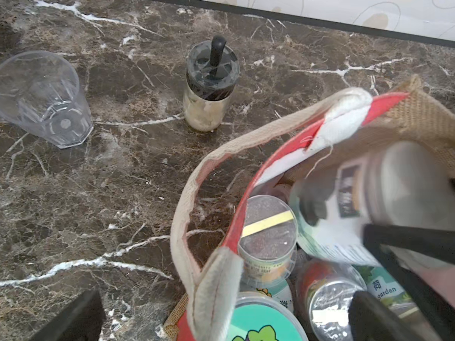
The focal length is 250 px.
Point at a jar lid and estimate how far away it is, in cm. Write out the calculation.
Position in the image: (210, 78)
Opposite edges: (201, 41), (223, 98)
Size in pixels = sqrt((223 - 201)**2 + (98 - 41)**2) = 61 px
Actual size ~ 6.7 cm
Depth = focal length * actual size / size in pixels = 250 * 6.7 / 61 = 27.5 cm
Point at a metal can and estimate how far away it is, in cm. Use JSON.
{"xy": [328, 283], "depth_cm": 23.5}
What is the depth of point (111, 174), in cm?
34.3
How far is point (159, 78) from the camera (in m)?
0.398
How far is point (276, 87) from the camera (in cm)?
43.7
